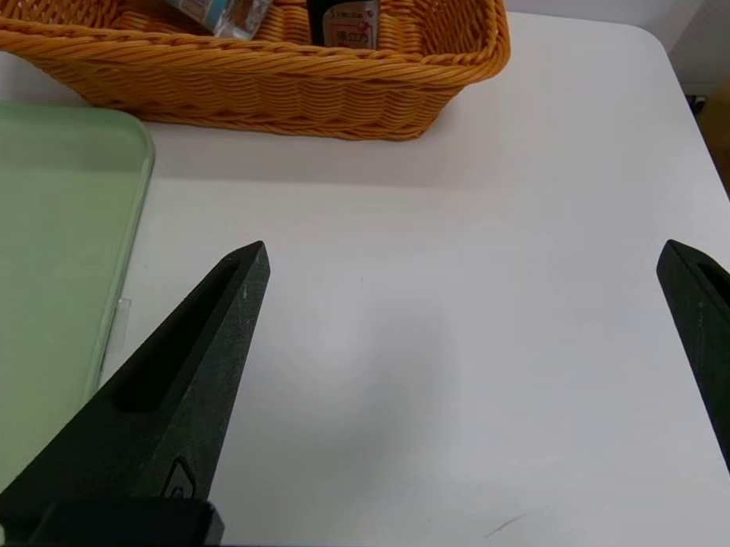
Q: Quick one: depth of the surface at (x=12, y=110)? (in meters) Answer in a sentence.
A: The surface at (x=12, y=110) lies at roughly 0.352 m from the camera.
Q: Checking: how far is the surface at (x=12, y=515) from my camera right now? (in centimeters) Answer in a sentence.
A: The range from the camera to the surface at (x=12, y=515) is 6.7 cm.
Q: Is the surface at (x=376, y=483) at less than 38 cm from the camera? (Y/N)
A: Y
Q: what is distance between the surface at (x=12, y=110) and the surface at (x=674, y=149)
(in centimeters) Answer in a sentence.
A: Going straight from the surface at (x=12, y=110) to the surface at (x=674, y=149) covers 48.0 cm.
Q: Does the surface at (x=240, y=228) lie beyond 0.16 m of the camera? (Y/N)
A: Y
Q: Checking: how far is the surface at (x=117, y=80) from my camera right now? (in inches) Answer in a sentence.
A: The surface at (x=117, y=80) is at a depth of 12.3 in.
